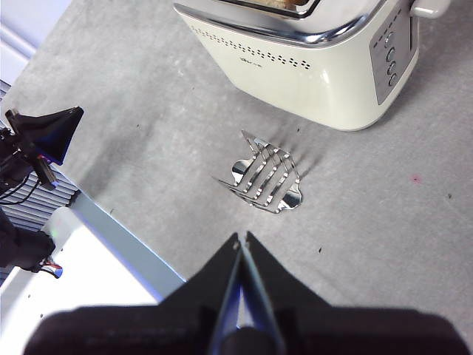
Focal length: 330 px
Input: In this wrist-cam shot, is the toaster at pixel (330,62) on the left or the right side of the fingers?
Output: right
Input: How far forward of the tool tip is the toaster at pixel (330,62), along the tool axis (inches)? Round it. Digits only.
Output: 8
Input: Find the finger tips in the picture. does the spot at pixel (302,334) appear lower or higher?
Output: lower
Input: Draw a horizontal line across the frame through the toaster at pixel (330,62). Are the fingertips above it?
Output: no
